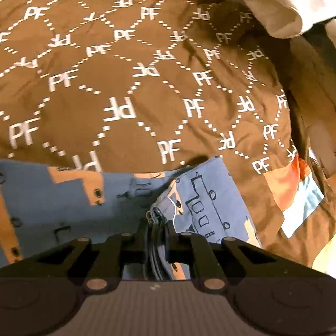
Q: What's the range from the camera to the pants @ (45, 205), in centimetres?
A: Approx. 14 centimetres.
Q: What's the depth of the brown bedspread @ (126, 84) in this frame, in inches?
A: Approx. 8 inches.
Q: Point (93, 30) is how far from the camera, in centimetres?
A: Approx. 24 centimetres.
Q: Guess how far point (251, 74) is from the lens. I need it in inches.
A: Approx. 12 inches.
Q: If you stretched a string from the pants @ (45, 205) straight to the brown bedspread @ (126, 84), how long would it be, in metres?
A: Approx. 0.16 metres.
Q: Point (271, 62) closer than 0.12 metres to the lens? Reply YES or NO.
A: NO.
